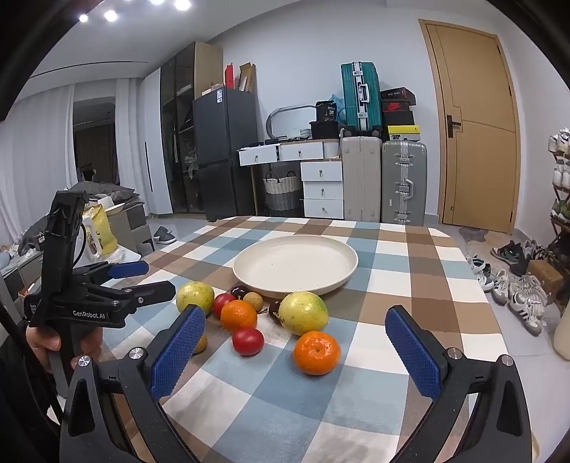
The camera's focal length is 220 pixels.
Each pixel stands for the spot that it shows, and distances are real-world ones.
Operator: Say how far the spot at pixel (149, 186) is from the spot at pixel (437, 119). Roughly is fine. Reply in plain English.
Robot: roughly 4.5 metres
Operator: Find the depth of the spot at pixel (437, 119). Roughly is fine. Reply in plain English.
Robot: The spot at pixel (437, 119) sits about 1.7 metres away.
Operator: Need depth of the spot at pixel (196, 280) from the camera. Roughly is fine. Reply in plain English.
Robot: The spot at pixel (196, 280) sits about 0.4 metres away.
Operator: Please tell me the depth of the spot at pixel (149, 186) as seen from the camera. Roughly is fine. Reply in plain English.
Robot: About 3.2 metres.
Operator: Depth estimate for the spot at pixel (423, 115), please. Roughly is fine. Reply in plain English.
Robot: The depth is 1.8 metres.
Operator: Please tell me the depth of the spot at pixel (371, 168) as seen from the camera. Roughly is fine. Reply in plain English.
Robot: Roughly 1.7 metres from the viewpoint.
